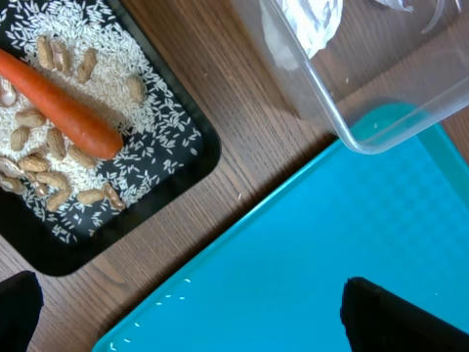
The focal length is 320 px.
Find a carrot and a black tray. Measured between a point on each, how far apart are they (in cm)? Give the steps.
Carrot: at (50, 98), depth ≈ 24.5 cm
Black tray: at (190, 147), depth ≈ 28.1 cm
Gap across the image ≈ 11.3 cm
Depth gap = 28.1 - 24.5 = 3.6 cm
Distance = √(gap across the image² + depth gap²) = √(11.3² + 3.6²) = 11.9 cm
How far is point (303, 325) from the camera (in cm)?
33.4
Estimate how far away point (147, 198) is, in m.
0.289
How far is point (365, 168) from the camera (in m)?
0.297
